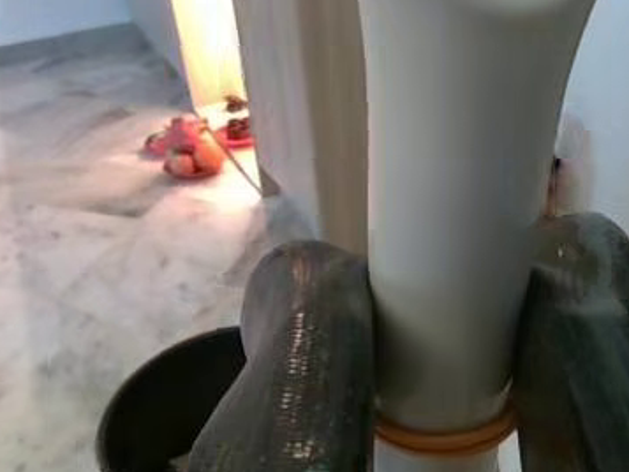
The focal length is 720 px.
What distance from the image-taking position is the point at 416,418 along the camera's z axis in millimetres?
92

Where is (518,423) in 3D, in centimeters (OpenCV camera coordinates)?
(2.6, 2.4, 8.9)

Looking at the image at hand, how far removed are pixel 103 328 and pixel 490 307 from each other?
1.385 metres

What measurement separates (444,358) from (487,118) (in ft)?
0.103

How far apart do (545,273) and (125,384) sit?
809mm

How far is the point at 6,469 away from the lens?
1.122 metres

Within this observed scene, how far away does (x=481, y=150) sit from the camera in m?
0.070

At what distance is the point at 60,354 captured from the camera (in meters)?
1.341

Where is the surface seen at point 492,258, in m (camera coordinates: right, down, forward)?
(0.019, 0.002, 0.077)

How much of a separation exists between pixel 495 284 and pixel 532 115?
0.78 inches

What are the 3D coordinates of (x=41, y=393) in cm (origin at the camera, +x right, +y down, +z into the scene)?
(-45.2, 26.4, 125.8)

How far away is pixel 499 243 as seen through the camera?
76mm

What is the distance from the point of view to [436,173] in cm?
7.2

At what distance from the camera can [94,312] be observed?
1442 mm

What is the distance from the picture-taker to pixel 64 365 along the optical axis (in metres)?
1.315

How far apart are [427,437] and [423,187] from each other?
36mm

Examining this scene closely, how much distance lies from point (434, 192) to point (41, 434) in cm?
122.5

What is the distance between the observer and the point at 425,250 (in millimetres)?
77
